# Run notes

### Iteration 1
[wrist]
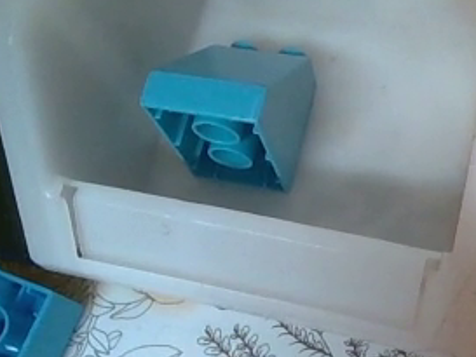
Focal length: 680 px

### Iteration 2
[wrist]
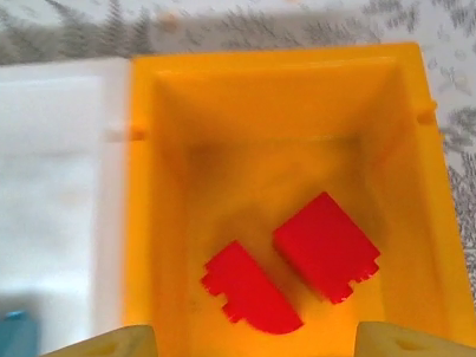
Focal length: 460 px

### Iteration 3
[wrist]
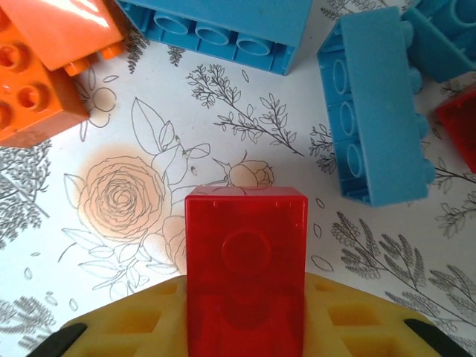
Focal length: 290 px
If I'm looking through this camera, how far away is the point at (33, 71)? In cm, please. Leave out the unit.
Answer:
10.8
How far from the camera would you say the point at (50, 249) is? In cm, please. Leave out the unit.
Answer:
12.9
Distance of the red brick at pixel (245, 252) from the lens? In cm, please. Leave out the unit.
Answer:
7.6
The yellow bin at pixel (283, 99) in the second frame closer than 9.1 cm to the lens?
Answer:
no
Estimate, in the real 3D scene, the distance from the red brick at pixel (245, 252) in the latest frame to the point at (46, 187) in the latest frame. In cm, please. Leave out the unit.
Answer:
10.3
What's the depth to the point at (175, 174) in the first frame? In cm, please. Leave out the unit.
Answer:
22.2
